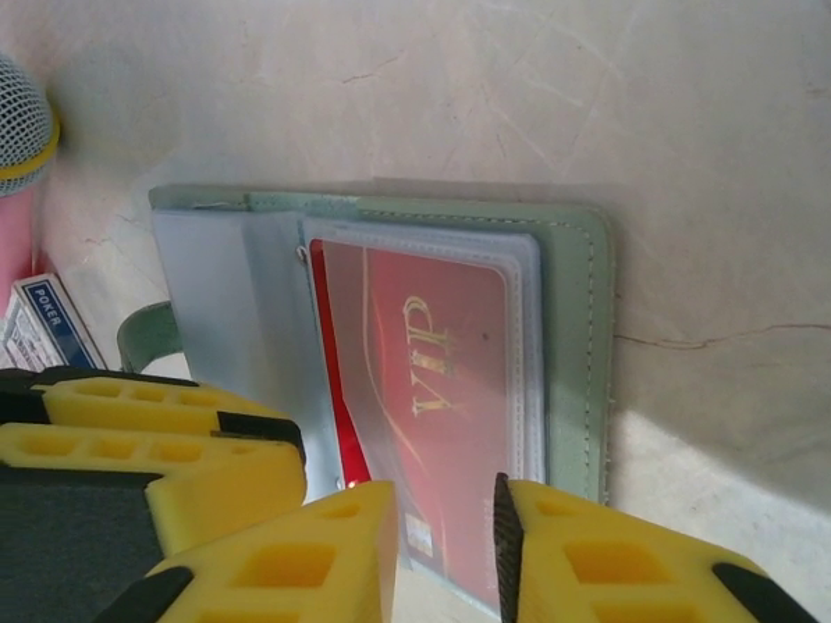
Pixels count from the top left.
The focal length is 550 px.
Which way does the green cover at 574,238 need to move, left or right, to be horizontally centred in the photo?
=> Left
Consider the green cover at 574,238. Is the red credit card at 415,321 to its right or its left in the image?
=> Left
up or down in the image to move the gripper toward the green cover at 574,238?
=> Up
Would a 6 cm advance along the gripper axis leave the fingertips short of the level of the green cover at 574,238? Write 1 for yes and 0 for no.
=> 0
